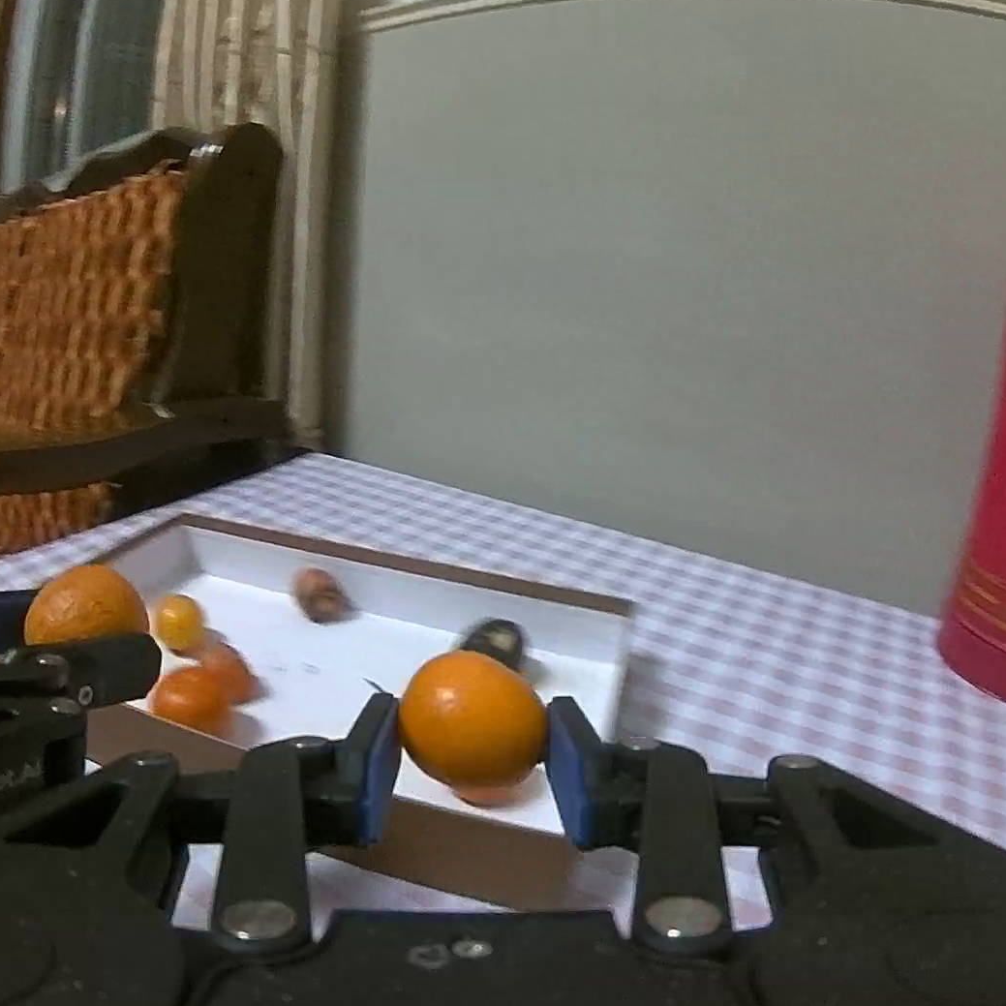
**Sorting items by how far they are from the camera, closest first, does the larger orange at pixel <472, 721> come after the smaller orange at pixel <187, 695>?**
No.

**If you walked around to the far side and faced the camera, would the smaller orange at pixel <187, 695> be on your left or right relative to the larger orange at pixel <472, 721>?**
Right.

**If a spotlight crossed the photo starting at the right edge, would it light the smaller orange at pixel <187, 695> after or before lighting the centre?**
After.

